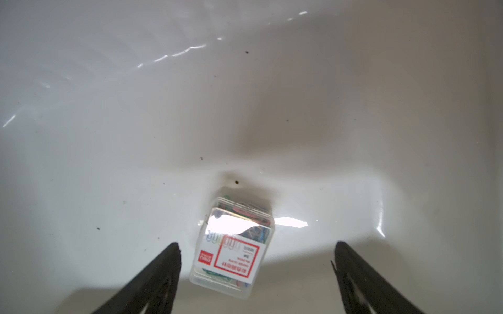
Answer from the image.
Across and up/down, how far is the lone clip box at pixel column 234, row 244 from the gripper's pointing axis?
left by 16mm and down by 32mm
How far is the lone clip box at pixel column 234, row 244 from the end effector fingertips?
47mm
